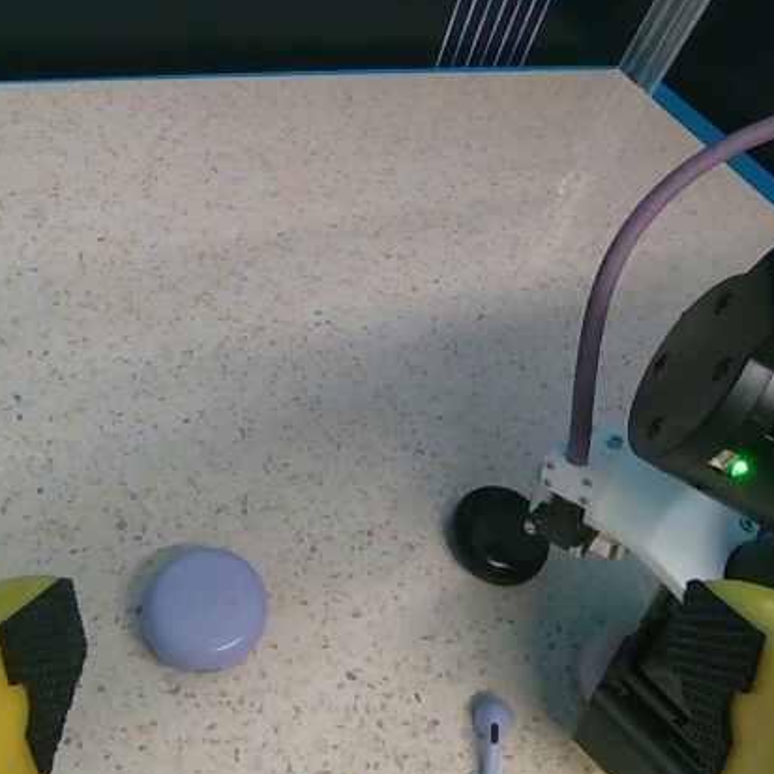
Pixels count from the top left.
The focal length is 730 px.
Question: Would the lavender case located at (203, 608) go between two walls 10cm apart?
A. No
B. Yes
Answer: B.

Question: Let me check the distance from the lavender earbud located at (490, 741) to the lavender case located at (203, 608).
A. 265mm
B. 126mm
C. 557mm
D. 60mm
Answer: B.

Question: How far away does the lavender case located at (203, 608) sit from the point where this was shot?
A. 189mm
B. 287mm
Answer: B.

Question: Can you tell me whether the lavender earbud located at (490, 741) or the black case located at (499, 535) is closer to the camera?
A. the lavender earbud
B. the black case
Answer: A.

